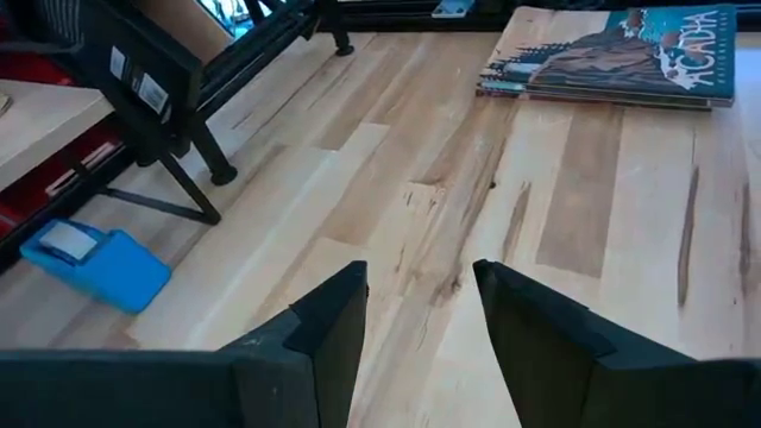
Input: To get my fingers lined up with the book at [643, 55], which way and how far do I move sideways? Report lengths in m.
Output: 0.244m to the right
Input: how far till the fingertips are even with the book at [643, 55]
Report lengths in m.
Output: 0.311m
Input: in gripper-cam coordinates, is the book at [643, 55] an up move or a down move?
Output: Up
